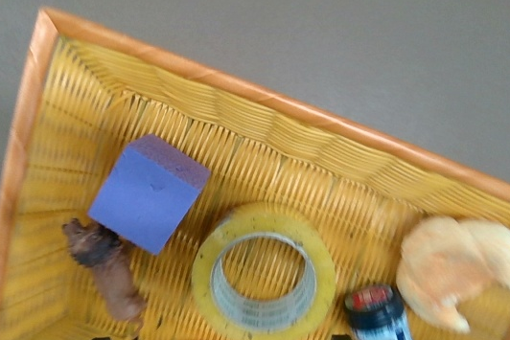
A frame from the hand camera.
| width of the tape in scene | 11 centimetres |
